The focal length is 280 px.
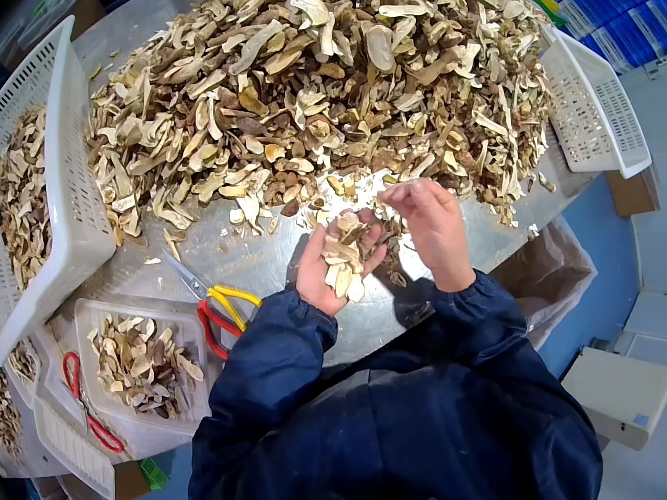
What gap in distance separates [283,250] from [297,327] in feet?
0.412

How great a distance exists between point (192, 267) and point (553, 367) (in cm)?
230.5

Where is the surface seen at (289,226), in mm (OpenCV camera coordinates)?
(-63, -33, 388)

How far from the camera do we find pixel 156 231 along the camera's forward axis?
35.7 cm

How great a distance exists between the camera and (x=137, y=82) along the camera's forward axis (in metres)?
0.269

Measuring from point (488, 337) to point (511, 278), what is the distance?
2.079 ft

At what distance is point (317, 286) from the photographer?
1.113 ft

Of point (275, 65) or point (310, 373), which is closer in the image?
point (275, 65)

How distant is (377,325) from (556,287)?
681mm

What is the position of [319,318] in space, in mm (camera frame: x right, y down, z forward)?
(-17, 80, 315)

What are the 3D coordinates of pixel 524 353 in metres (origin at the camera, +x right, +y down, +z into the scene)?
(0.248, 0.133, 0.278)

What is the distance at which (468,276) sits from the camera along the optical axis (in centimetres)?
29.0

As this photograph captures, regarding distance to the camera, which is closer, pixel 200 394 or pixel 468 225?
pixel 200 394

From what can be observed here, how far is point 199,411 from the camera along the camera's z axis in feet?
1.136

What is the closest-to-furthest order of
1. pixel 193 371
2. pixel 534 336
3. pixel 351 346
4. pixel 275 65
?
pixel 275 65, pixel 193 371, pixel 351 346, pixel 534 336

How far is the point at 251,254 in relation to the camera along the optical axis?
381 millimetres

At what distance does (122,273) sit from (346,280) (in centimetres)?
35.9

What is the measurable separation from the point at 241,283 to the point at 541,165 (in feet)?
2.210

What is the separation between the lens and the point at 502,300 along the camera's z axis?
28.9 cm

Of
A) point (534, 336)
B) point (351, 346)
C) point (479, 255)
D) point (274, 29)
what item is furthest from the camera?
point (534, 336)

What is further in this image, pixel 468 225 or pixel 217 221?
pixel 468 225

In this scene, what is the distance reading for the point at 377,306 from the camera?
40.6 centimetres

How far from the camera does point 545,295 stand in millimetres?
696
